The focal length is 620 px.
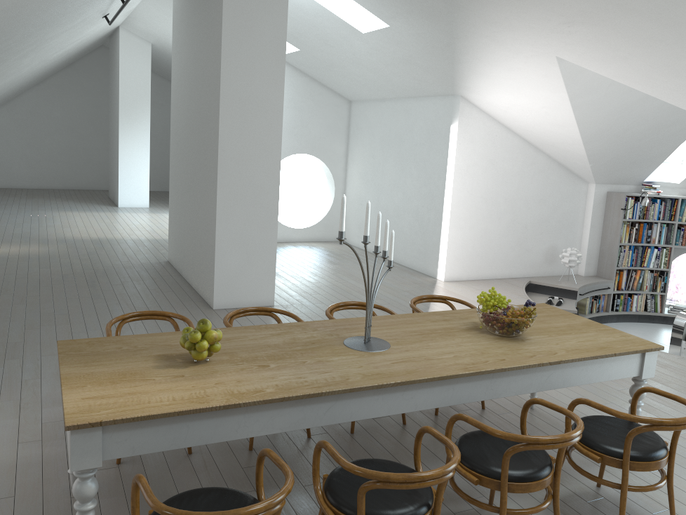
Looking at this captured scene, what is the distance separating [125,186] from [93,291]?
8.03 metres

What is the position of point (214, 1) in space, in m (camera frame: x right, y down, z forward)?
(-1.35, -2.70, 6.48)

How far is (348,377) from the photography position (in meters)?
3.01

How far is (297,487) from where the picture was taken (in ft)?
11.5

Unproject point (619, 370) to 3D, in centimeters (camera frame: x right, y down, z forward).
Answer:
(164, 67, 374)

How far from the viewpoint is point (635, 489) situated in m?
3.11

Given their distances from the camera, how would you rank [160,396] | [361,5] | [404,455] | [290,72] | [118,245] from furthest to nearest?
[290,72]
[118,245]
[361,5]
[404,455]
[160,396]

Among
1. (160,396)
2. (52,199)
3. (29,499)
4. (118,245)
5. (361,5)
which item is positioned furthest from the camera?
(52,199)

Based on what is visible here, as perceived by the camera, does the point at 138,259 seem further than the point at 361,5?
Yes

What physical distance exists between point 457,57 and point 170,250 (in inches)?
187

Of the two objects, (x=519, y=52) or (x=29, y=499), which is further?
(x=519, y=52)

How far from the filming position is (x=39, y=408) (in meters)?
4.23

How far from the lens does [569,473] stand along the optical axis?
3838 mm

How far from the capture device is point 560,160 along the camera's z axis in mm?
9306

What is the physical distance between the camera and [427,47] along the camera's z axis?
24.0 ft

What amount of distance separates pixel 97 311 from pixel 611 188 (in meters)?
7.78

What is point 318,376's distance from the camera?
118 inches

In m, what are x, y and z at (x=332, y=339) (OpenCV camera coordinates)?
(-0.06, 0.47, 3.54)

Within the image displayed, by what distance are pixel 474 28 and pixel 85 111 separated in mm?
14407

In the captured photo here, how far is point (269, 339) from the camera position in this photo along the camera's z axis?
3.47 meters

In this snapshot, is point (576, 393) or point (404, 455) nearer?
point (404, 455)

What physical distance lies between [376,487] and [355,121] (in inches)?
374

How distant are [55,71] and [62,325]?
13.1 meters
